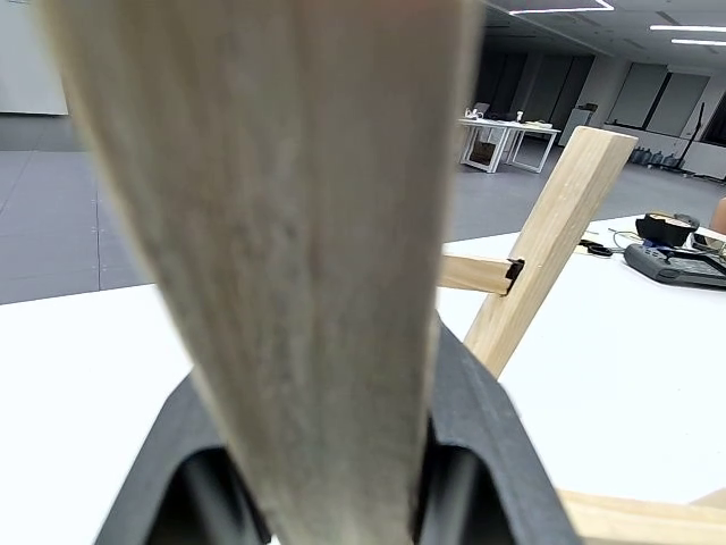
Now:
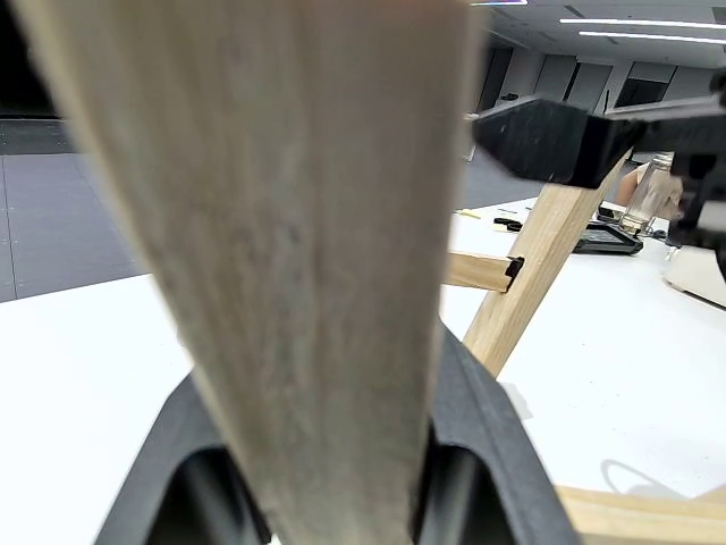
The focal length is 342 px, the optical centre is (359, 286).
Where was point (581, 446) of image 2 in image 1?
[675, 501]
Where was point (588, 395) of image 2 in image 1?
[684, 444]
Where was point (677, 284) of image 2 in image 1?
out of view
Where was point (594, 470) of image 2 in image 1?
hidden
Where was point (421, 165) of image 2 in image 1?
on the gripper
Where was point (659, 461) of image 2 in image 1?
out of view
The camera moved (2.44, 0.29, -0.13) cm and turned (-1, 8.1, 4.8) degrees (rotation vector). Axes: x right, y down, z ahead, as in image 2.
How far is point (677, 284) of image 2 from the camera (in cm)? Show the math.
Match in image 1: out of view, so can't triangulate
Estimated depth ≈ 60.2 cm
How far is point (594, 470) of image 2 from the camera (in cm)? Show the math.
Match in image 1: hidden, so can't triangulate
Estimated depth ≈ 26.9 cm
